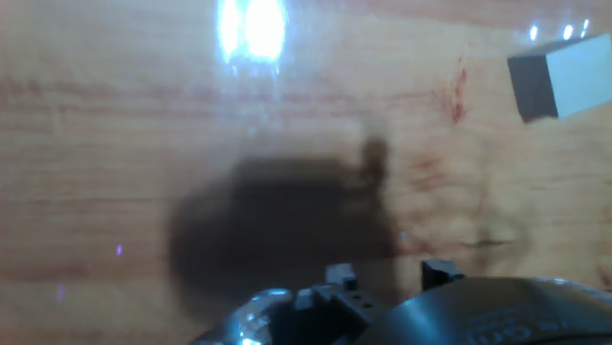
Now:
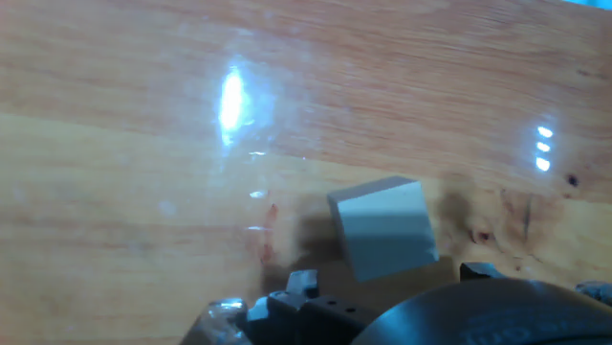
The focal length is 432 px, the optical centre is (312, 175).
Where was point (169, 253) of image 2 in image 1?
[381, 117]
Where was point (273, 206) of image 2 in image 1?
[463, 71]
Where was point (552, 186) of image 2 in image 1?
out of view
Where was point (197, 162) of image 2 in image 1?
[401, 36]
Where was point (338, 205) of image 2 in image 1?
[546, 57]
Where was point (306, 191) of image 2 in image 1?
[490, 56]
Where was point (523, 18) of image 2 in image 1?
out of view
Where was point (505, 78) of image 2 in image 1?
out of view
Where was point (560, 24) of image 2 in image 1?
out of view
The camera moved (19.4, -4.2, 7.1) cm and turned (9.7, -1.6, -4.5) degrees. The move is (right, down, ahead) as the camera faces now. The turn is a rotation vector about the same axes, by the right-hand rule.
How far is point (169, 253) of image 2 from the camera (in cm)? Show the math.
Same point in image 1: (381, 117)
Lens distortion: small
Corrected for the turn = (381, 117) rotated by (-9.7, 1.6, 4.5) degrees = (394, 196)
Disparity in x = 394 - 169 = 225 px
Pixels from centre = 394 - 312 = 82 px
Depth = (focal length · move right - pixels from centre · move ahead) / disparity = (432 · 19.4 - 82 · 7.1) / 225 = (8380.8 - 582.2) / 225 = 7798.6 / 225 = 34.7 cm
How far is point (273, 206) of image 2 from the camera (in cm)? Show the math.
Same point in image 1: (463, 71)
Lens distortion: small
Corrected for the turn = (463, 71) rotated by (-9.7, 1.6, 4.5) degrees = (478, 158)
Disparity in x = 478 - 273 = 205 px
Pixels from centre = 478 - 312 = 166 px
Depth = (focal length · move right - pixels from centre · move ahead) / disparity = (432 · 19.4 - 166 · 7.1) / 205 = (8380.8 - 1178.6) / 205 = 7202.2 / 205 = 35.1 cm
